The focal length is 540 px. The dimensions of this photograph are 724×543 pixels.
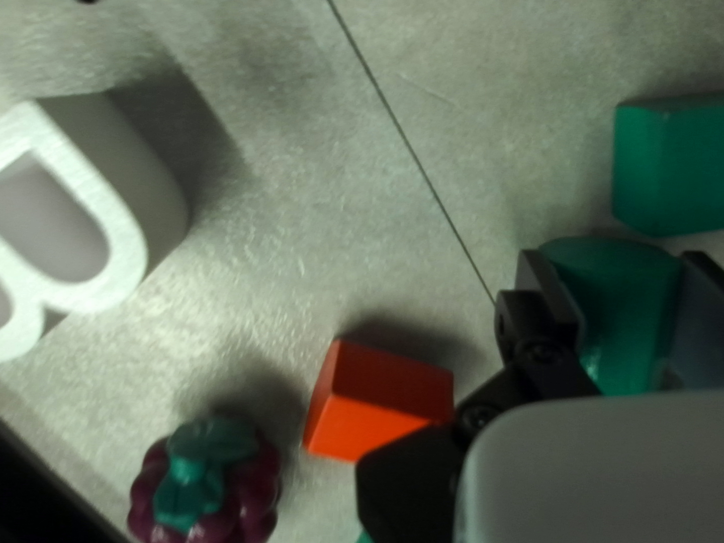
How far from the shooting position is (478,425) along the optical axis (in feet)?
0.325

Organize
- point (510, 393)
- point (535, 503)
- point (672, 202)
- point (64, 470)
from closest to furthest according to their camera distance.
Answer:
1. point (535, 503)
2. point (510, 393)
3. point (672, 202)
4. point (64, 470)

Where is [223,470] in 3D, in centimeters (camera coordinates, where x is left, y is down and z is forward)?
(4.3, 6.2, 16.9)

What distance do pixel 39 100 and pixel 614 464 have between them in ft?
0.443

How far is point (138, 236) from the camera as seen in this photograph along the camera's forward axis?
0.133m

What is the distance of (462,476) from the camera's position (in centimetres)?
7.7

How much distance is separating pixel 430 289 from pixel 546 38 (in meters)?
0.087

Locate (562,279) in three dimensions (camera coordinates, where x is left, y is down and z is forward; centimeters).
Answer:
(-5.6, 0.2, 14.7)

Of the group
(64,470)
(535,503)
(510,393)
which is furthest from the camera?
(64,470)

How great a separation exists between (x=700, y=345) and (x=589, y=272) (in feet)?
0.108

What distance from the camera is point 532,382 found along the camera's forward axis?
105mm

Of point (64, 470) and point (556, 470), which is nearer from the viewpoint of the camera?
point (556, 470)

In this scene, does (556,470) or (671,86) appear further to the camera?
(671,86)

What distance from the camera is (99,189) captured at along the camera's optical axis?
12.9 cm

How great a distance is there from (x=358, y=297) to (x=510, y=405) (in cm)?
8.9

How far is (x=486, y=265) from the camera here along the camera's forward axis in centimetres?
18.2

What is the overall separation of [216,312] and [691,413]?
147 mm

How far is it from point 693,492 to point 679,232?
0.358ft

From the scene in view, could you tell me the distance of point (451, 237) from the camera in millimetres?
178

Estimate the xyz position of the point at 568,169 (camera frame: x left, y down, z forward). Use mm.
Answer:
(-68, -33, 171)

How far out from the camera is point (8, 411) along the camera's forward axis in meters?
0.196

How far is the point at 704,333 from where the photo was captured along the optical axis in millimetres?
131

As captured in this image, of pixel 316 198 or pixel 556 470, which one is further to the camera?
pixel 316 198
